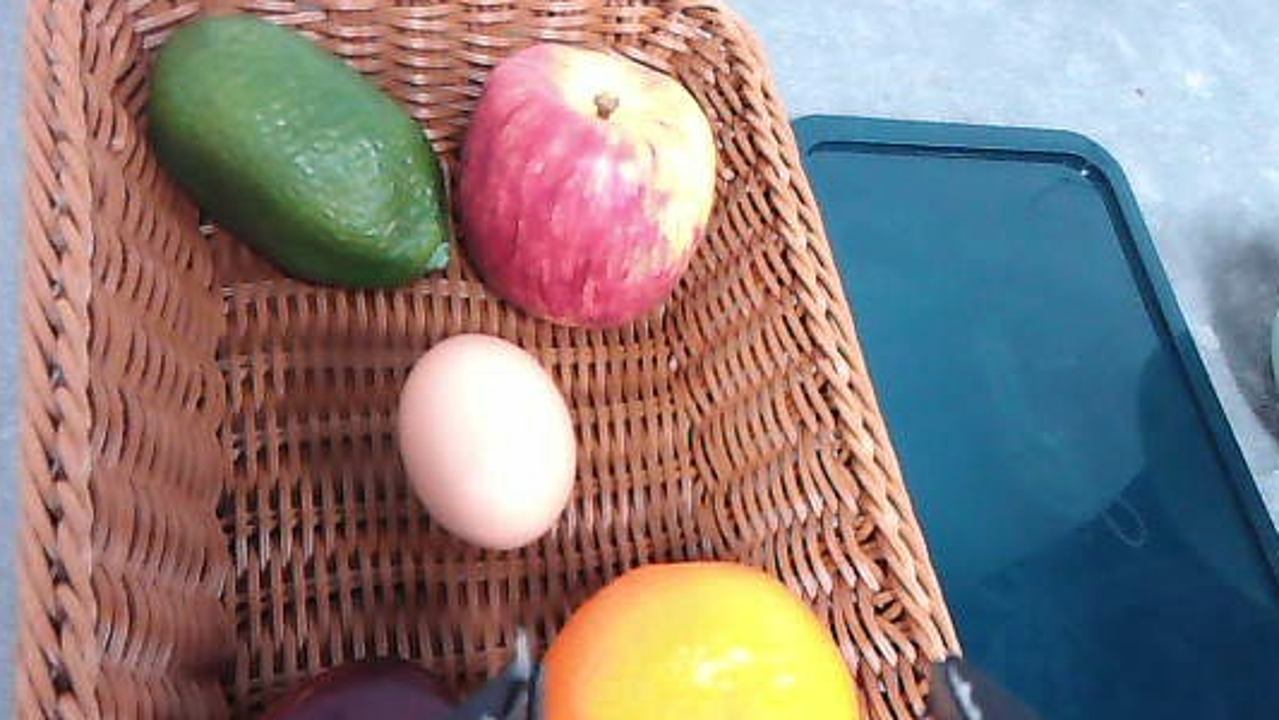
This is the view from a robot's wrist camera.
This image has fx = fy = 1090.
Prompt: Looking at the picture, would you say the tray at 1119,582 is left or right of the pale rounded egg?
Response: right

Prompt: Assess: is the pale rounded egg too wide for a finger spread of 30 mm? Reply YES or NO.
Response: YES

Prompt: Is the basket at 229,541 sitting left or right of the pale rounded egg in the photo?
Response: left

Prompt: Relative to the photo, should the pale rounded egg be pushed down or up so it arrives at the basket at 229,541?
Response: down

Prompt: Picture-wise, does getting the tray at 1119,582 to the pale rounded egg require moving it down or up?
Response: up

